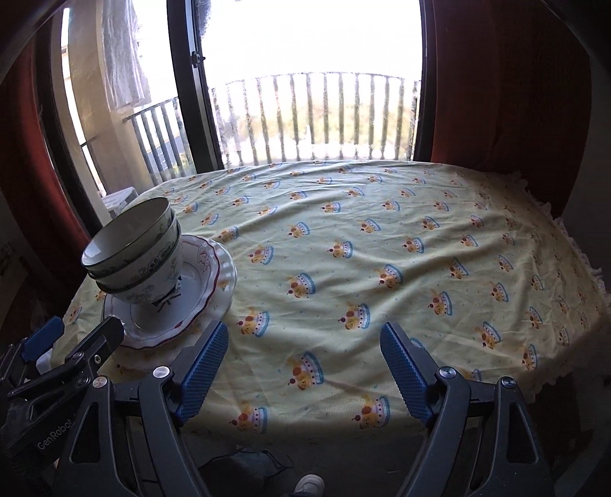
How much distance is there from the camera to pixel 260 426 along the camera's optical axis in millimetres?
182

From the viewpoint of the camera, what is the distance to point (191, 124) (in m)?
0.615

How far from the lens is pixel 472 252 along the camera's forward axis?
319 mm

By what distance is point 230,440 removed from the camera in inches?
7.05

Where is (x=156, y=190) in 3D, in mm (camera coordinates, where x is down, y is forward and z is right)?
(-206, 558, -421)

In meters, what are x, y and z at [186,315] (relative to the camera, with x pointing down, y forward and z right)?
(0.061, 0.244, -0.136)

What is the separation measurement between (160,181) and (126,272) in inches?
107.45

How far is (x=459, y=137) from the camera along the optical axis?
1.696ft

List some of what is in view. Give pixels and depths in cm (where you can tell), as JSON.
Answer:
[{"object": "red-rimmed scalloped plate", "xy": [202, 275], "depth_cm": 27.6}, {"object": "shoe", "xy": [309, 486]}]

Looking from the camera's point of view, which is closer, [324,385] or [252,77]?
[324,385]

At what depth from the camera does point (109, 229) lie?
0.739 feet

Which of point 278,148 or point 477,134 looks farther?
point 278,148

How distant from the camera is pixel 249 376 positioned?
0.219 m

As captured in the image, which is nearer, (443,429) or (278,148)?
(443,429)

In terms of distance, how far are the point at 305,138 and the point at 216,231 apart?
54.3 centimetres

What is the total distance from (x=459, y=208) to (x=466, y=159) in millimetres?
304

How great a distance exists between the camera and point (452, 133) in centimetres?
52.1

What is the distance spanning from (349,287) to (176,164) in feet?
8.454
